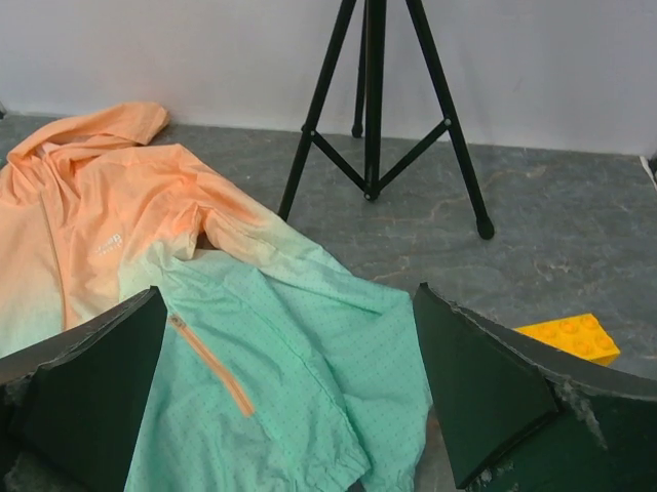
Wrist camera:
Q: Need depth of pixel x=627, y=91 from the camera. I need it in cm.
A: around 61.5 cm
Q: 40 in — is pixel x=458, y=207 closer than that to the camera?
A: yes
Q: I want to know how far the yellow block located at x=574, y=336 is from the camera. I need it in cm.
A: around 30.3 cm
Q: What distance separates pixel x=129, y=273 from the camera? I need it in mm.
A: around 494 mm
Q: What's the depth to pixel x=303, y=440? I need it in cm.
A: around 38.1 cm
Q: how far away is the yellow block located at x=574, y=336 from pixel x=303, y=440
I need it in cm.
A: around 22.7 cm
